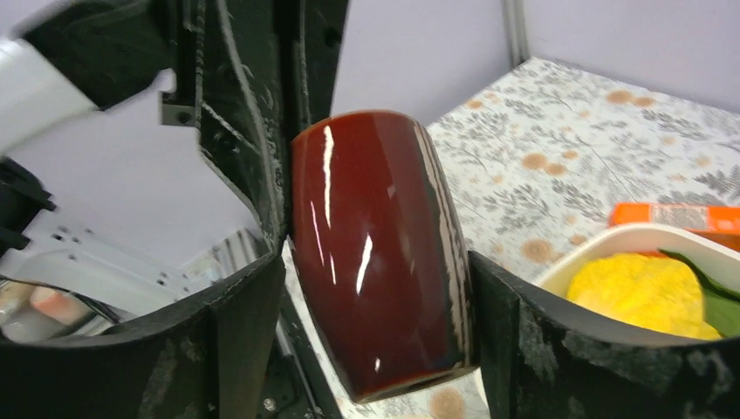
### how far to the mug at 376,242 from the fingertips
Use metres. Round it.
Distance is 0.04m.

